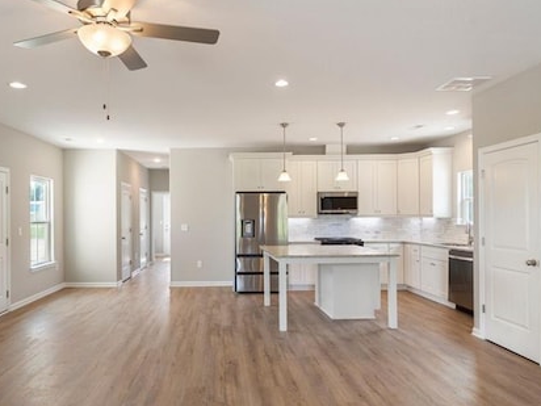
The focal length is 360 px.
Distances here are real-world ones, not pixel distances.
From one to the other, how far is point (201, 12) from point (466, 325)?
459 cm

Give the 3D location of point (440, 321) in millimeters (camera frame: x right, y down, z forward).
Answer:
(2137, 1532, 4868)

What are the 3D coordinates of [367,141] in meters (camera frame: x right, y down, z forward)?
(1.70, -1.10, 6.95)

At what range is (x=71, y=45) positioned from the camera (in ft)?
8.93

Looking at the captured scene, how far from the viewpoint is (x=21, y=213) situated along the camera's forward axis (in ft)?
16.7

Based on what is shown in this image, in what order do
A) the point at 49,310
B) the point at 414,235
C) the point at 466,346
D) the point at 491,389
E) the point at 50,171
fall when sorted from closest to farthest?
the point at 491,389
the point at 466,346
the point at 49,310
the point at 50,171
the point at 414,235

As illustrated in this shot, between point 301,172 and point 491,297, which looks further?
point 301,172

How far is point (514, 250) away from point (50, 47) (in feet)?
14.9

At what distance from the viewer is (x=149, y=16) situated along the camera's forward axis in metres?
2.38

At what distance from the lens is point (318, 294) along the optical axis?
540cm

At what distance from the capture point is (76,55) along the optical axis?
113 inches

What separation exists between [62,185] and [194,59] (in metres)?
4.81

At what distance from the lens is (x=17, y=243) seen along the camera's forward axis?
4954 millimetres

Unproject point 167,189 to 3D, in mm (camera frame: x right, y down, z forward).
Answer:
(-3228, -392, 10840)

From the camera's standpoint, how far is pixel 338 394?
108 inches

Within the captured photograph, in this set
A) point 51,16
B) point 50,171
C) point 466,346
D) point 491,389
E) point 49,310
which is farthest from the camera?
point 50,171

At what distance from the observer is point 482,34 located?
299cm

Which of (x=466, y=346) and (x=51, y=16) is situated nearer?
(x=51, y=16)

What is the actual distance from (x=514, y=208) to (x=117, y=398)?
13.0 ft

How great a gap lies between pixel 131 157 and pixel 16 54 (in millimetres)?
5210

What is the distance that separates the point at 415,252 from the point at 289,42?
187 inches

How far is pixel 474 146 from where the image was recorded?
173 inches

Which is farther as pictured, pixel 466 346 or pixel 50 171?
pixel 50 171
